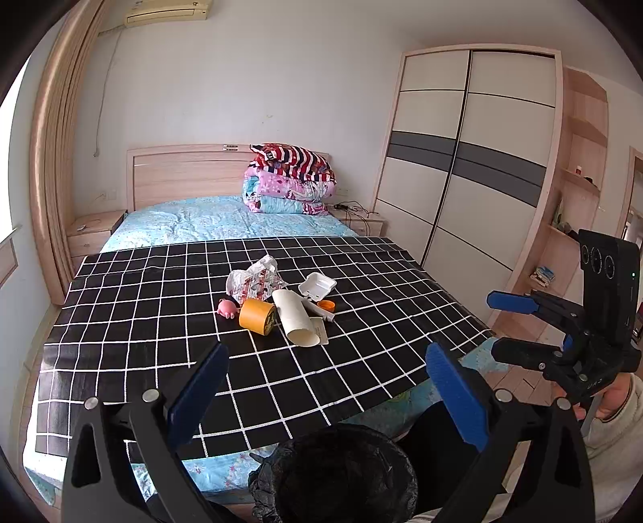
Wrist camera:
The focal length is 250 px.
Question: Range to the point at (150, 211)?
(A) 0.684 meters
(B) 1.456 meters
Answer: (B) 1.456 meters

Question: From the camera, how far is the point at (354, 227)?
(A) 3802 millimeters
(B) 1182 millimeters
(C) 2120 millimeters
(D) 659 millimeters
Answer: (C) 2120 millimeters

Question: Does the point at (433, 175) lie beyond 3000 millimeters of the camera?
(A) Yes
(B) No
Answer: (B) No

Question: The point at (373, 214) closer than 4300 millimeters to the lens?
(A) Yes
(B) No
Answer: (A) Yes

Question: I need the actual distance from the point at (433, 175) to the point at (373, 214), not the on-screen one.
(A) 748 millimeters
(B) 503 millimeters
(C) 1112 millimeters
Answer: (A) 748 millimeters

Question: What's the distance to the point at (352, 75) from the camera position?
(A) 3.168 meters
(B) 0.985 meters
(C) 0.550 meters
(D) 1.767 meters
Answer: (D) 1.767 meters

